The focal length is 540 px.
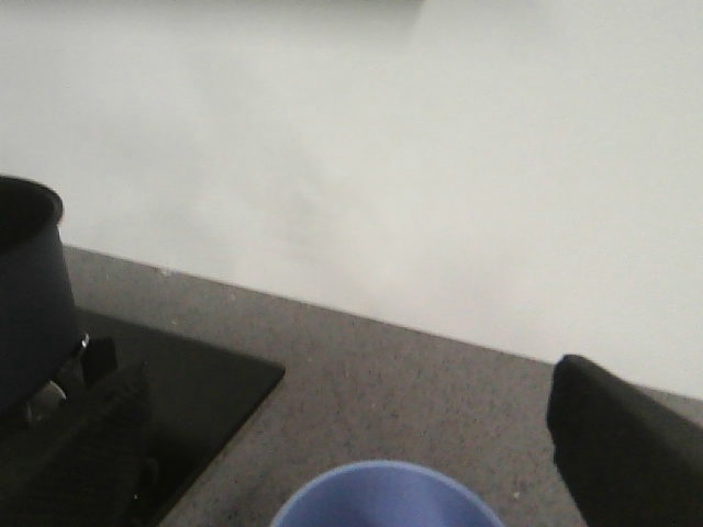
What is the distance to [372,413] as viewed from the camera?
1.254ft

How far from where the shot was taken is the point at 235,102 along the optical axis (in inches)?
18.62

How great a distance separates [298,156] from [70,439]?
0.404m

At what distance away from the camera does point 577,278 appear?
1.415ft

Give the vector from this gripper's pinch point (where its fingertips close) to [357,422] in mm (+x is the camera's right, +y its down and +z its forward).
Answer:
(0, 86, 256)

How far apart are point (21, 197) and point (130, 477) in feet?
0.921

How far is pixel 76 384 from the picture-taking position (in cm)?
34.7

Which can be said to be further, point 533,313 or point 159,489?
point 533,313

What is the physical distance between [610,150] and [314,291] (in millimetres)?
280

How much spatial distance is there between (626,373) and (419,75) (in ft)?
0.967

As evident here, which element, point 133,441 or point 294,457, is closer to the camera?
point 133,441

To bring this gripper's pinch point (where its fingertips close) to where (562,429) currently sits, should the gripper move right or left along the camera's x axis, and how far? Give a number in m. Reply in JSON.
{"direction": "right", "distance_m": 0.042}

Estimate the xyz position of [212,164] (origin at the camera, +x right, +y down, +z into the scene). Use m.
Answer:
(-0.134, -0.082, 0.505)

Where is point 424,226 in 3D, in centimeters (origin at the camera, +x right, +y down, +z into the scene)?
(5.8, -2.1, 45.7)

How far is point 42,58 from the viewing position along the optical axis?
533 millimetres

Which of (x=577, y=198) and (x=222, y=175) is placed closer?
(x=577, y=198)

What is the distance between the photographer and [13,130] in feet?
1.906

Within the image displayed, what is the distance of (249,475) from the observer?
329 millimetres

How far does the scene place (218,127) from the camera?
0.488 m

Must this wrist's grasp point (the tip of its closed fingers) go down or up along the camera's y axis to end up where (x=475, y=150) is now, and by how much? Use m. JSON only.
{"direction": "up", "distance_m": 0.110}

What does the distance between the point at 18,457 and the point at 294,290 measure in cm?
44.9

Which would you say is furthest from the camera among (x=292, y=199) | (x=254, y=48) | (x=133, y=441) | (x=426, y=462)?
(x=292, y=199)

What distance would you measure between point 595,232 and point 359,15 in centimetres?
24.4

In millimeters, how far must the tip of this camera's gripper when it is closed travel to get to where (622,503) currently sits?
52

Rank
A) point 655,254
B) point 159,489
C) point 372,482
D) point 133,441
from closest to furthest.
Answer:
1. point 133,441
2. point 372,482
3. point 159,489
4. point 655,254

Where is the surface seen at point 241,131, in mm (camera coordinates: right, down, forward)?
(-103, -108, 482)

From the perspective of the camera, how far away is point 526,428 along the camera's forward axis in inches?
14.77
